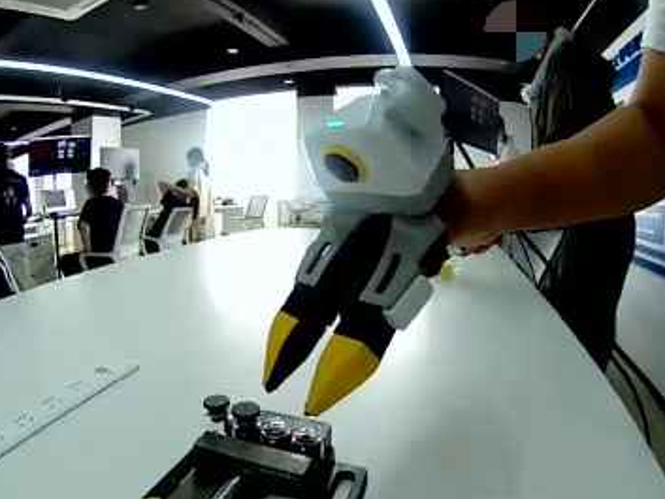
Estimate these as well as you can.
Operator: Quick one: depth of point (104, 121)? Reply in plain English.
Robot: Seen from the camera, point (104, 121) lies at a depth of 225.4 inches.
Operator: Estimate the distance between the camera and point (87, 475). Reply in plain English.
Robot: Point (87, 475) lies at roughly 8.9 inches from the camera.
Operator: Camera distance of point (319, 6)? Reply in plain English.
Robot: The distance from the camera to point (319, 6) is 145.3 inches.
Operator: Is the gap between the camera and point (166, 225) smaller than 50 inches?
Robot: no
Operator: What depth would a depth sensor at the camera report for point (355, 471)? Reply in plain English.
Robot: Along the camera's viewing axis, point (355, 471) is 10.0 inches out.
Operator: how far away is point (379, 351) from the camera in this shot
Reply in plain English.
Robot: The picture puts point (379, 351) at a depth of 8.4 inches.
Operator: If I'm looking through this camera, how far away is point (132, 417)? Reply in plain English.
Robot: Along the camera's viewing axis, point (132, 417) is 12.5 inches out.
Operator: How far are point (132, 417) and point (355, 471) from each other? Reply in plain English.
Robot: A string stretched from point (132, 417) to point (355, 471) would measure 8.6 inches.
